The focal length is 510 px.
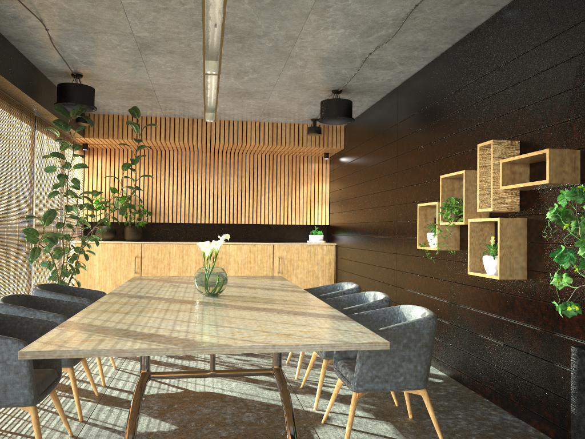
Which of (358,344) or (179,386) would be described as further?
(179,386)

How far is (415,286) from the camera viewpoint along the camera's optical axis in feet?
20.3

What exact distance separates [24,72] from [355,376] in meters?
5.11

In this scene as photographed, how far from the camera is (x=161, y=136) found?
29.4ft

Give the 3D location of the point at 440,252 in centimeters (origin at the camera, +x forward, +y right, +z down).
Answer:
(555, 162, 37)

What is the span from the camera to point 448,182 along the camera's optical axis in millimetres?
5047

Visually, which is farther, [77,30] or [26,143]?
[26,143]

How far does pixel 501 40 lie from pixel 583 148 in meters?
1.48

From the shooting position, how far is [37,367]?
3.60 meters

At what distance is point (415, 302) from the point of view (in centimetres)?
619

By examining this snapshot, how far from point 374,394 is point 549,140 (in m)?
2.67

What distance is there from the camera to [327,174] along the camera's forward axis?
10.6 m

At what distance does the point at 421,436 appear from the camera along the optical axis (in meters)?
3.75

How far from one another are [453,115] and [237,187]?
592cm

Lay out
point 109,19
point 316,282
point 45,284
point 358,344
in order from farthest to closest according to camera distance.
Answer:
point 316,282, point 45,284, point 109,19, point 358,344

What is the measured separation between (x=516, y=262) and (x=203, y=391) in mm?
2975

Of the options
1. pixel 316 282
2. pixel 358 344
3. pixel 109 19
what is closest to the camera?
pixel 358 344

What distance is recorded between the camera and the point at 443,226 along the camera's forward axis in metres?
4.81

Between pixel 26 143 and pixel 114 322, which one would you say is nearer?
pixel 114 322

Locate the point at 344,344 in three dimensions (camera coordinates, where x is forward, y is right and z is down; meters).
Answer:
(2.62, 0.27, 0.65)

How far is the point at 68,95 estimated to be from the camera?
635 cm

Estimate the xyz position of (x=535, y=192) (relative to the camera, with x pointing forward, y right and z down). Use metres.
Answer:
(3.97, 1.90, -0.21)

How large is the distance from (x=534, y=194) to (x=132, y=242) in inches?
285
